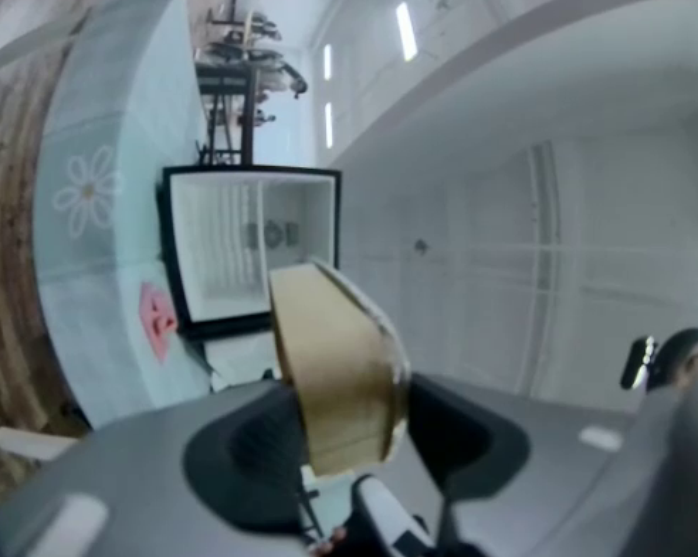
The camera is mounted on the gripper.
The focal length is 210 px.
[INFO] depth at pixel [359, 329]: 0.09 metres
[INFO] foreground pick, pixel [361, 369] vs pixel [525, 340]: Pixel [361, 369]
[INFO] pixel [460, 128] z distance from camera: 1.48 metres
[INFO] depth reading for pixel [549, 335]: 1.59 metres
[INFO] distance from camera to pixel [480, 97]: 1.08 metres
